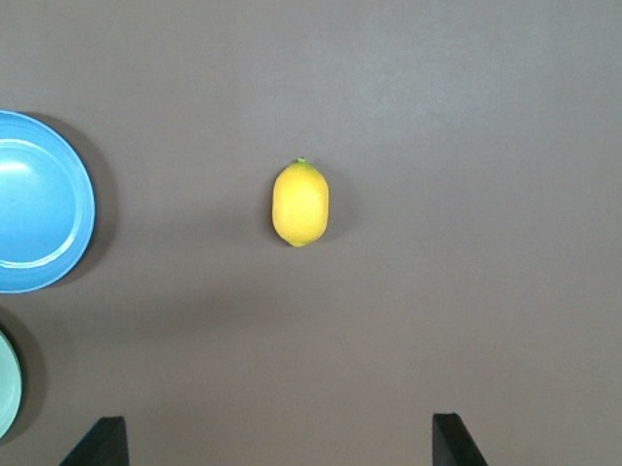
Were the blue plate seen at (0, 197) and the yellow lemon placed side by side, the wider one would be the blue plate.
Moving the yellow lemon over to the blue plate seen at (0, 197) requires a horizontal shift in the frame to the left.
